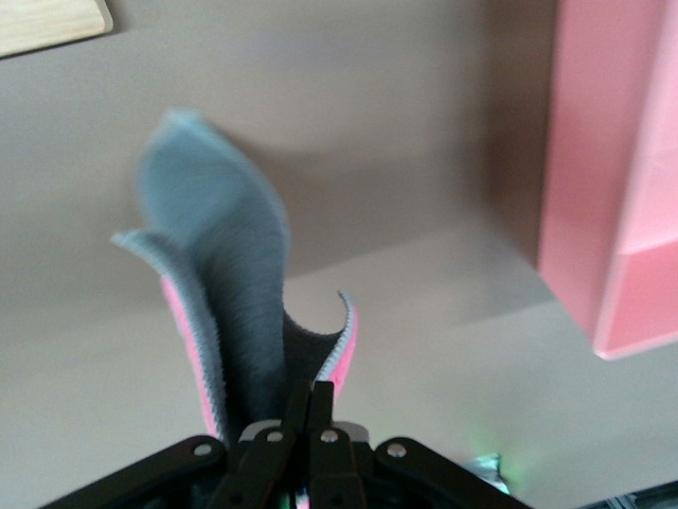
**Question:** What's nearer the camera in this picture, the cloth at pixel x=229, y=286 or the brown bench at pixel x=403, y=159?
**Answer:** The cloth, it seems.

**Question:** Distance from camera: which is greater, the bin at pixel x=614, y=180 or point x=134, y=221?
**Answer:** Point x=134, y=221 is further away.

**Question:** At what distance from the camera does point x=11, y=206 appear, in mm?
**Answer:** Roughly 283 millimeters from the viewpoint.

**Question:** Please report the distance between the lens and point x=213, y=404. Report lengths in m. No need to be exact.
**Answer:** 0.15 meters.

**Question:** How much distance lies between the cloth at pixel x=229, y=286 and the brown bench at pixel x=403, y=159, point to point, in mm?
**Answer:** Roughly 184 millimeters in a straight line.

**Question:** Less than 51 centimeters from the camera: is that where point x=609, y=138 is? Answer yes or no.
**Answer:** yes

